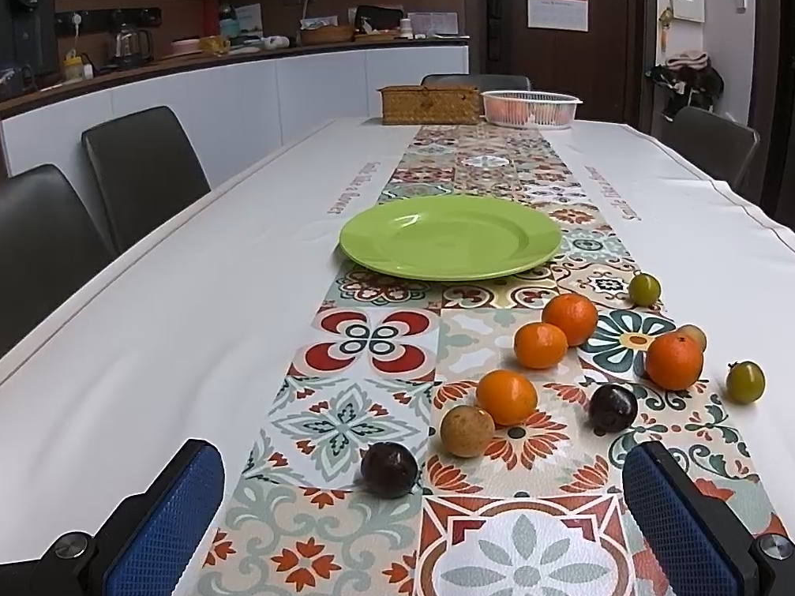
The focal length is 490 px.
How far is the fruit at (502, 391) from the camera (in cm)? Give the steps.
Real size: about 3.4 cm
Edge pixels: (485, 374), (527, 417)
Size in pixels = sqrt((527 - 485)^2 + (417 - 374)^2) = 60 px
Distance from the camera = focal length * real size / size in pixels = 490 * 3.4 / 60 = 27.8 cm
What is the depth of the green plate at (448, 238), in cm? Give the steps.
Real size: about 21.6 cm
Edge pixels: (339, 238), (560, 238)
Size in pixels = 560 - 339 = 221 px
Distance from the camera = focal length * real size / size in pixels = 490 * 21.6 / 221 = 47.9 cm
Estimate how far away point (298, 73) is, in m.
2.030
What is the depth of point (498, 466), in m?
0.244
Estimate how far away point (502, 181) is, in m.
0.697
